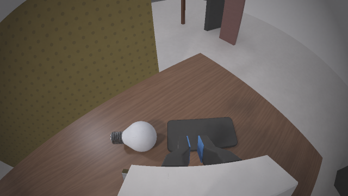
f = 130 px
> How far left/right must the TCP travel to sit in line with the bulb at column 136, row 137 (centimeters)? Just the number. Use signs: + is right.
-8
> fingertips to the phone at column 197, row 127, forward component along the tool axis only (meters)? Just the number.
0.12
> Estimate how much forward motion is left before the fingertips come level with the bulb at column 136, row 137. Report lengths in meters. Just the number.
0.06
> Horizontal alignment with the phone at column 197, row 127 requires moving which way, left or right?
right
